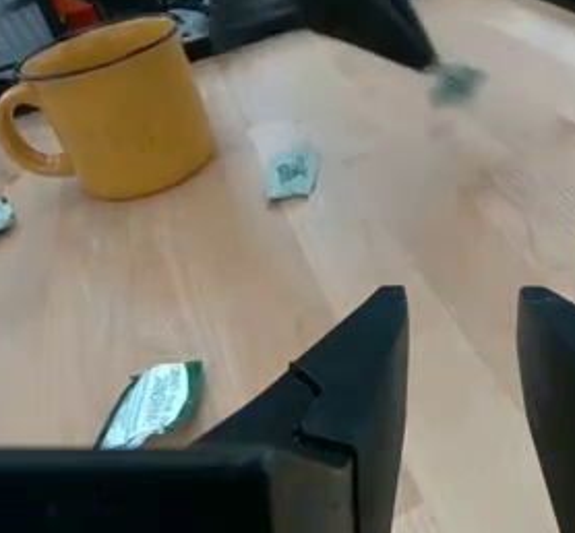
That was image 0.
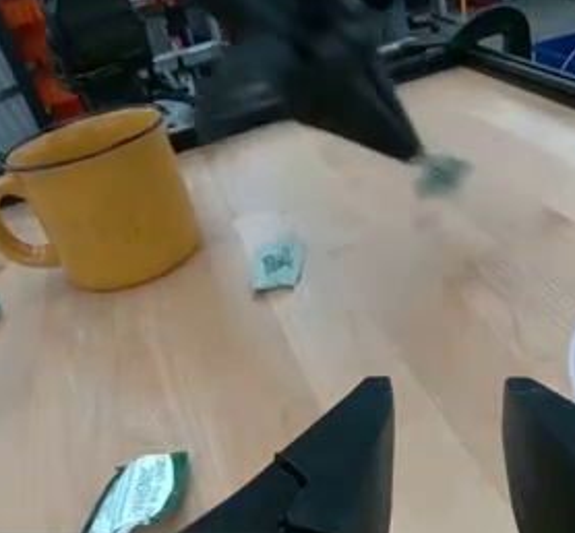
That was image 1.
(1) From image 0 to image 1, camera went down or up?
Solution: up
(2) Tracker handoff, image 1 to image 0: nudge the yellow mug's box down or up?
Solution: up
